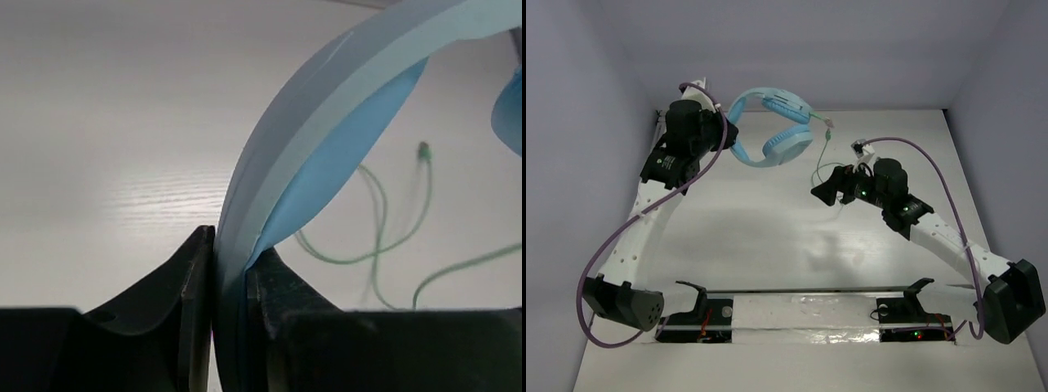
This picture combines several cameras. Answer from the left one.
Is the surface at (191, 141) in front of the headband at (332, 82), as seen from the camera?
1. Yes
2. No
2

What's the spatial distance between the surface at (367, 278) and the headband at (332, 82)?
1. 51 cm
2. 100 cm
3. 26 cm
1

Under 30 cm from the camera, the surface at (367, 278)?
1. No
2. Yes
1

